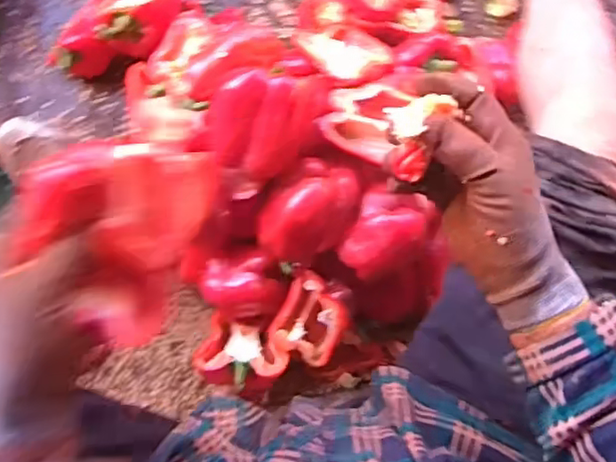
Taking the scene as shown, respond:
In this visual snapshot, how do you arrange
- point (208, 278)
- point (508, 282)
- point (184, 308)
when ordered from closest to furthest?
1. point (508, 282)
2. point (208, 278)
3. point (184, 308)

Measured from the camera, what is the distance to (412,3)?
2.567 ft

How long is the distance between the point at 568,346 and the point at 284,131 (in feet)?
1.091

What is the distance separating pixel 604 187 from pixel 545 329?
167 millimetres

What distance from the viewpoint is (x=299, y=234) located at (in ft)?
2.071

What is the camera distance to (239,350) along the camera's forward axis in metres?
0.715

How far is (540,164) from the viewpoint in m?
0.528

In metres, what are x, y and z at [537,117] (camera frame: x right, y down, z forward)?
(0.229, -0.114, 0.618)

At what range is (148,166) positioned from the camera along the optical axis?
382 mm

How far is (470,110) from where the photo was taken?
408mm

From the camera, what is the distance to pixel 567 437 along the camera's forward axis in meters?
0.387

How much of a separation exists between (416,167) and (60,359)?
0.242 meters

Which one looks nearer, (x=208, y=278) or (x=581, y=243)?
(x=581, y=243)

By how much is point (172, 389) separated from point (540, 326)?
1.656ft

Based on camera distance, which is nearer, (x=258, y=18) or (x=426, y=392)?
(x=426, y=392)

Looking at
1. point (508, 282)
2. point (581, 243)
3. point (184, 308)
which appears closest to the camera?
point (508, 282)

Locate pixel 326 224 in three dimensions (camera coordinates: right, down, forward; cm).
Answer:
(2.0, -0.8, 63.5)

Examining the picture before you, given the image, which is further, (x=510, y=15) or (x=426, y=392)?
(x=510, y=15)

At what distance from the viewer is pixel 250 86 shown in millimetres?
587

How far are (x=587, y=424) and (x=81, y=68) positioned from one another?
0.673 meters

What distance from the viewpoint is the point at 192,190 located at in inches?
15.22

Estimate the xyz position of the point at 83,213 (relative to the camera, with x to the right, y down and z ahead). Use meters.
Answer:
(-0.135, -0.011, 0.374)

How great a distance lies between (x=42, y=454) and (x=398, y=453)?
0.232m
